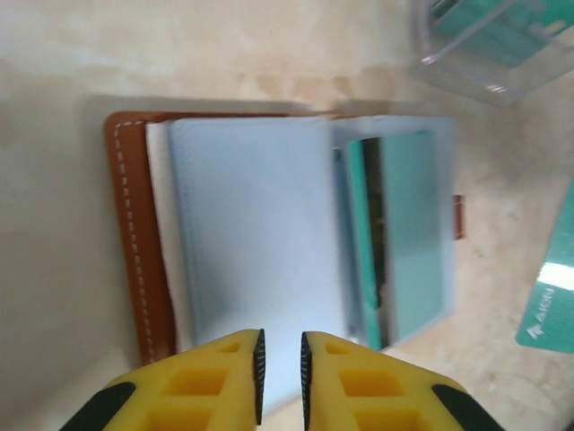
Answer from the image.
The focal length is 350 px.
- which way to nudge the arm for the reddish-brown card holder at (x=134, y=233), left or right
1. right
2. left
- 2.
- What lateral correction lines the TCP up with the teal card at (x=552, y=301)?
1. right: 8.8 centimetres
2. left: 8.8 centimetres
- 1.
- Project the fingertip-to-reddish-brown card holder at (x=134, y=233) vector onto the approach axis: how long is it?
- 1.1 centimetres
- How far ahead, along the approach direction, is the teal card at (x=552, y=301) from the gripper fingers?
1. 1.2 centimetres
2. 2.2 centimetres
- 2.
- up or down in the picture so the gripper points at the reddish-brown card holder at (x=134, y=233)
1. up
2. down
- 1.
